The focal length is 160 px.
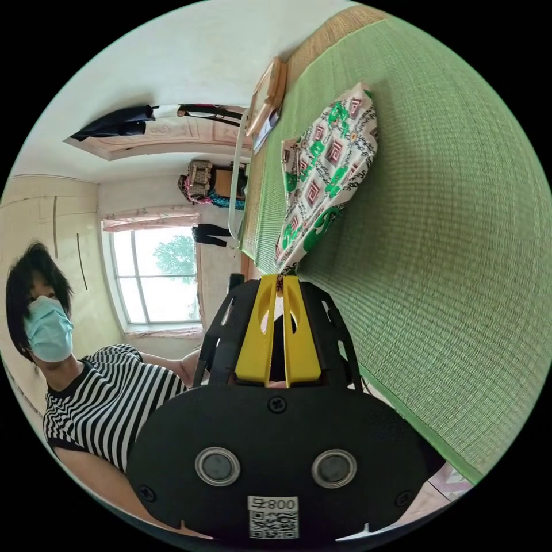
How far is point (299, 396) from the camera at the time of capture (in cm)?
4.7
